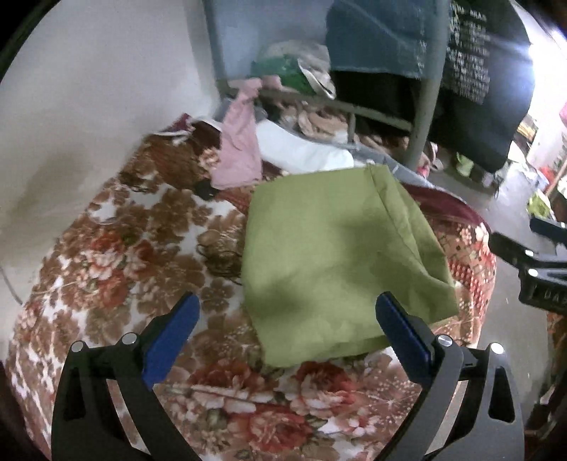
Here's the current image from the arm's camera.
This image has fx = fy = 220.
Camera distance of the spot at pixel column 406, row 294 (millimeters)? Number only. 232
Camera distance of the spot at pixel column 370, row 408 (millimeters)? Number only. 278
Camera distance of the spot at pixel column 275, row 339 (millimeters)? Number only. 264
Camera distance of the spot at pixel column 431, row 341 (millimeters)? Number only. 67
